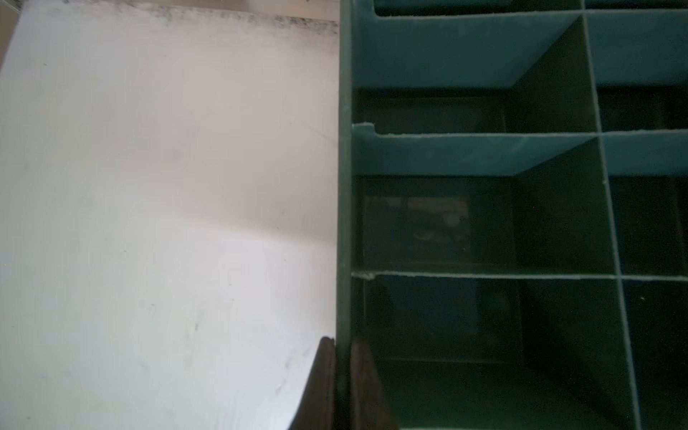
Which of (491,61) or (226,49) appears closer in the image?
(491,61)

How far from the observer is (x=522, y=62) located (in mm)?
146

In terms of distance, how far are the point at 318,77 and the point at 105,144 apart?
0.178 meters

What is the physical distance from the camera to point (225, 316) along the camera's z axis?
171 millimetres

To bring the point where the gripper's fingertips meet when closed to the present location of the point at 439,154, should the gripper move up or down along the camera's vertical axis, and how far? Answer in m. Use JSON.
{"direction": "up", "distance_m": 0.082}

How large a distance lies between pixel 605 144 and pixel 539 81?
51 mm

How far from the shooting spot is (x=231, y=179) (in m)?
0.184

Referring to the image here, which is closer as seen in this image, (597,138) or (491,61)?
(597,138)

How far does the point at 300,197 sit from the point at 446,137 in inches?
4.21

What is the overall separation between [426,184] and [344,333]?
126 millimetres

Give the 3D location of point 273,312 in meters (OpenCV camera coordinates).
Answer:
(-0.050, 0.065, 0.170)

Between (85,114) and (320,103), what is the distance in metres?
0.194

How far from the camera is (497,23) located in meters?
0.122

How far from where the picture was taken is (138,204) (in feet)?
0.607

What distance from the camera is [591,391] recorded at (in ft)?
0.387

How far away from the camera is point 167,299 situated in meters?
0.175

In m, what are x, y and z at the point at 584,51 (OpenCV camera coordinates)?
(0.117, -0.074, 0.117)

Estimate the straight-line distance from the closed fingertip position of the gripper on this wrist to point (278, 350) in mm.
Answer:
93

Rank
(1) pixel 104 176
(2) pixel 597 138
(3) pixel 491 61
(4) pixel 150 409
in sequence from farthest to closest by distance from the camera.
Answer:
1. (1) pixel 104 176
2. (4) pixel 150 409
3. (3) pixel 491 61
4. (2) pixel 597 138

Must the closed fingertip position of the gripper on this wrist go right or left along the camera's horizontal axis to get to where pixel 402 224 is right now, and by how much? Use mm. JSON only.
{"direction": "right", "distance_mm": 43}

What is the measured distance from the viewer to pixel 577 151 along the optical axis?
0.122 m

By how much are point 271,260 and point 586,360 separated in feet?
0.614

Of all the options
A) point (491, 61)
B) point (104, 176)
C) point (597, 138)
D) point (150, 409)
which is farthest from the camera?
point (104, 176)

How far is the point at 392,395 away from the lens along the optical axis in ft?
0.400

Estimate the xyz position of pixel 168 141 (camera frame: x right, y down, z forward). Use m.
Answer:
(-0.139, -0.055, 0.191)

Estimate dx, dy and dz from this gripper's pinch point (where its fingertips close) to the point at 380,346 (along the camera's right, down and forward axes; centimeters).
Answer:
(2.6, 3.3, 7.1)

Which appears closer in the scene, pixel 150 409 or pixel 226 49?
pixel 150 409
